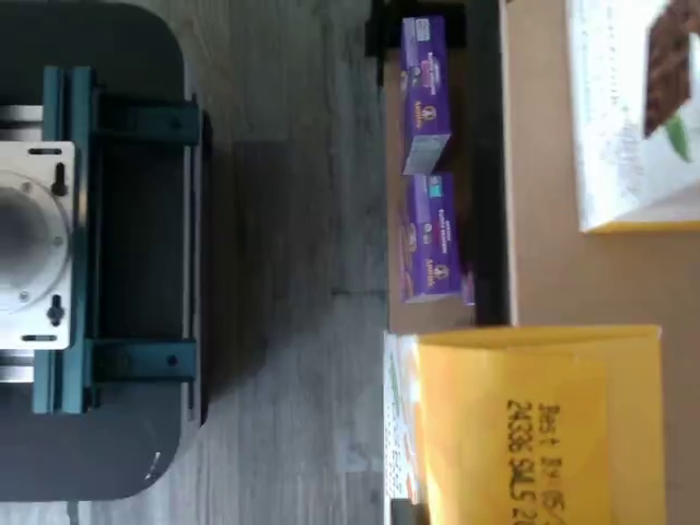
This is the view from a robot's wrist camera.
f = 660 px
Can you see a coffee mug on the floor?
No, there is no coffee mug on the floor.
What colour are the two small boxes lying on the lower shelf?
The two small boxes are purple.
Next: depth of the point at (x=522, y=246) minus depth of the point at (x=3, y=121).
-39.2 cm
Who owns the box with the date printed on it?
I can't tell from the photo.
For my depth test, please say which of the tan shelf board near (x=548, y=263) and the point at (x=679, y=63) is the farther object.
The tan shelf board near (x=548, y=263)
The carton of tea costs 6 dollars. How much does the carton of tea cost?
6 dollars
